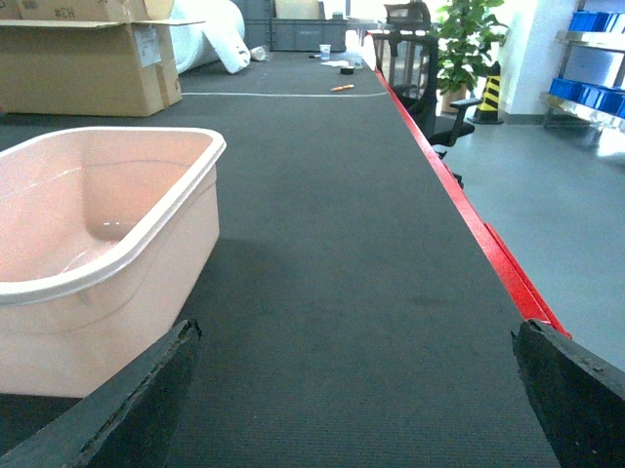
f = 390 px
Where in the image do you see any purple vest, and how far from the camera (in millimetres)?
purple vest not visible
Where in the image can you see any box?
(108,253)
